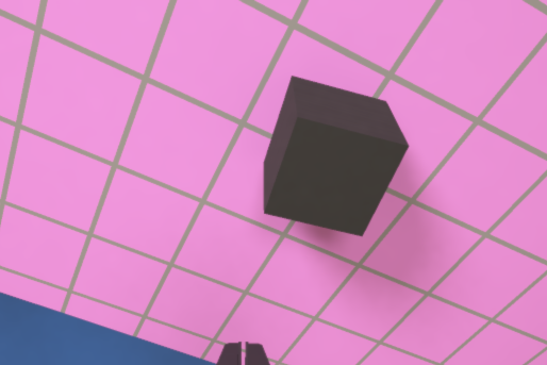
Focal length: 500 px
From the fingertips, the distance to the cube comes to 8.9 centimetres.
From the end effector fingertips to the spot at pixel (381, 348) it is 20.4 centimetres.
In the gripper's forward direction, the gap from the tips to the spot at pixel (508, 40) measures 12.2 centimetres.
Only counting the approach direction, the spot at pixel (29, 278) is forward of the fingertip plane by 12.9 centimetres.
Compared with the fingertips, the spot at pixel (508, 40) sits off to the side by 9.9 centimetres to the right.
